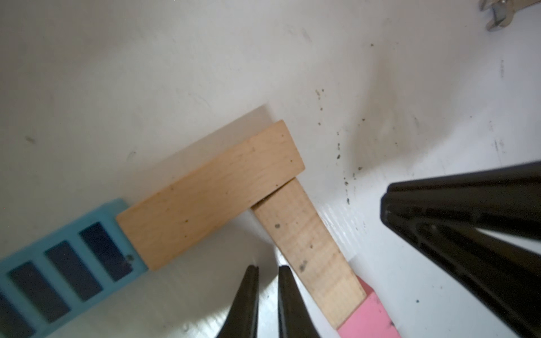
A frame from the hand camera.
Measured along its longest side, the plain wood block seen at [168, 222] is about 7.3 centimeters.
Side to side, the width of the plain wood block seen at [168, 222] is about 2.4 centimeters.
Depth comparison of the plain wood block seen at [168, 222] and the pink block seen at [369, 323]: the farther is the pink block.
